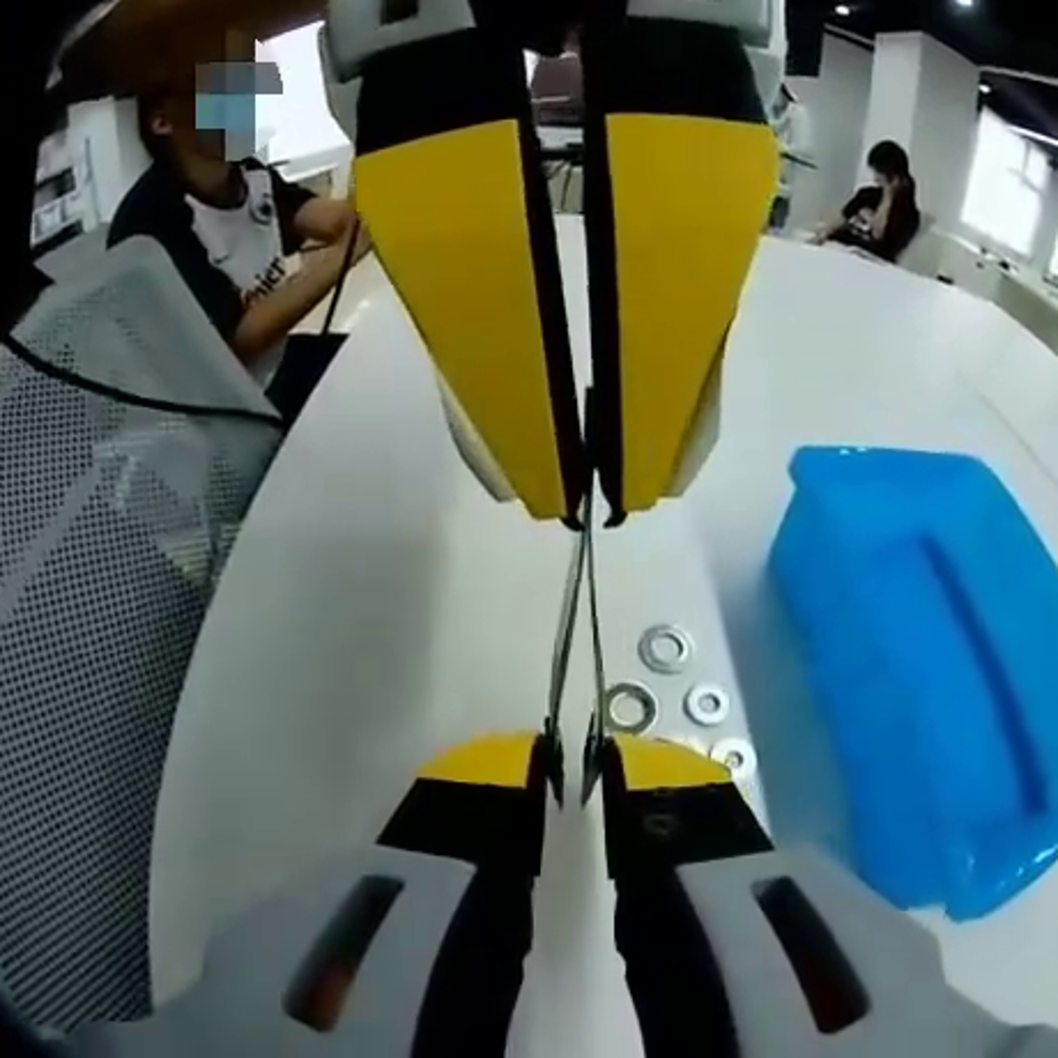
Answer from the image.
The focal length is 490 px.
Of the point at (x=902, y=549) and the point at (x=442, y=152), the point at (x=902, y=549) is lower.
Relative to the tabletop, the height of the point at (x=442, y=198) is 14.3 centimeters.
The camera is 15.1 centimeters above the tabletop.
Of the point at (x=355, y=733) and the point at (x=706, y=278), the point at (x=355, y=733) is lower.
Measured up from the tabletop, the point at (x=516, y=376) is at 12.5 centimeters.
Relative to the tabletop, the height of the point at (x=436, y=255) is 13.7 centimeters.
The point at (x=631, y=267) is 13.6 centimeters above the tabletop.
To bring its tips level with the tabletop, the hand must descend 1.8 centimeters.
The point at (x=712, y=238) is 14.0 centimeters above the tabletop.
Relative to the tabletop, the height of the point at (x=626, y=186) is 14.4 centimeters.
